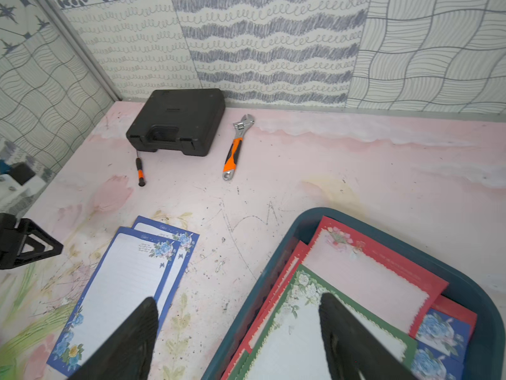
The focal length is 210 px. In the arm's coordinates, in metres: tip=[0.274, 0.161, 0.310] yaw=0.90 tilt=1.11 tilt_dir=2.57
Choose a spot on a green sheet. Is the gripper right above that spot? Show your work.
Green sheet: at (296, 328)
Spot straight below the gripper: (273, 340)
Offset right in the image ≈ 0.037 m
Offset up in the image ≈ 0.013 m
Image right, in the arm's axes = (cos(yaw), sin(yaw)) = (cos(0.90), sin(0.90)) = (0.622, 0.783)
Image up, in the arm's axes = (-sin(yaw), cos(yaw)) = (-0.783, 0.622)
Move = offset right * image right + offset up * image up = 0.037 * (0.622, 0.783) + 0.013 * (-0.783, 0.622) = (0.013, 0.037) m
Target = tip + move = (0.274, 0.161) + (0.013, 0.037) = (0.287, 0.198) m
Length of the move = sqrt(0.013^2 + 0.037^2) = 0.039 m
Lined up (within 0.02 m)? 0.039 >= 0.02, so no
